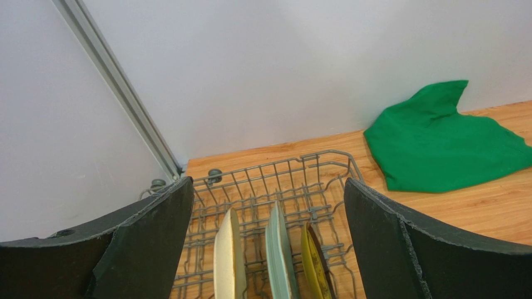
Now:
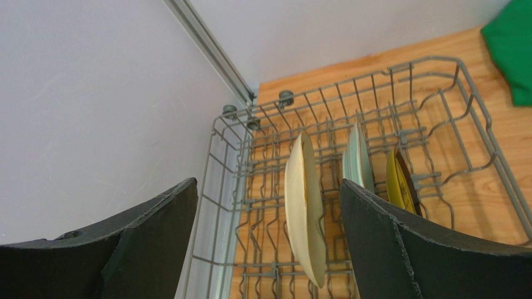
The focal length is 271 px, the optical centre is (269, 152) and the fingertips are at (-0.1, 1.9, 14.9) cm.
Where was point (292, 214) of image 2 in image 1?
[221, 287]
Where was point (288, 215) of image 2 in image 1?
[217, 289]
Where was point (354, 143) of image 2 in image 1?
[275, 220]
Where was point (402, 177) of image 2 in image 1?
[314, 248]
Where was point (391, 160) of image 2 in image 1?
[305, 234]
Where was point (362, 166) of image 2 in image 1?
[281, 238]
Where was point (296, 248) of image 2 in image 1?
out of view
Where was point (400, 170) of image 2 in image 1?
[312, 243]
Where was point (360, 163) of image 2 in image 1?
[280, 236]
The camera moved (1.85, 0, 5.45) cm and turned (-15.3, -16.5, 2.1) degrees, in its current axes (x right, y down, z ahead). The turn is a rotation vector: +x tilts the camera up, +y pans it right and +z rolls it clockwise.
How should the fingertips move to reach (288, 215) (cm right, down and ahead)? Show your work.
Match in image 1: (217, 289)
Lens distortion: small, but the parallax is too slight for a reliable depth
Depth by eye ≈ 30.4 cm
Right of the camera = (x - centre x) × depth / focal length = (288 - 269) × 30.4 / 271 = 2.1 cm
Down from the camera = (y - centre y) × depth / focal length = (215 - 152) × 30.4 / 271 = 7.1 cm
From the fingertips = (right, down, depth) - fingertips = (2.1, 7.1, 30.4) - (-0.1, 1.9, 14.9) = (2.2, 5.2, 15.5) cm
Is that point where the fingertips would close? no
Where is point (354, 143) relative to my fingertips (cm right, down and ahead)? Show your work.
Match in image 1: (275, 220)
Lens distortion: small
With the camera's turn undone = (275, 220) rotated by (15.3, 16.5, -2.1) degrees = (356, 146)
Parallax in y = 146 - 143 = 3 px, too small to triangulate
Depth by eye ≈ 29.1 cm
Right of the camera = (x - centre x) × depth / focal length = (354 - 269) × 29.1 / 271 = 9.1 cm
Down from the camera = (y - centre y) × depth / focal length = (143 - 152) × 29.1 / 271 = -1.0 cm
From the fingertips = (right, down, depth) - fingertips = (9.1, -1.0, 29.1) - (-0.1, 1.9, 14.9) = (9.2, -2.9, 14.2) cm
Is that point where the fingertips would close? no
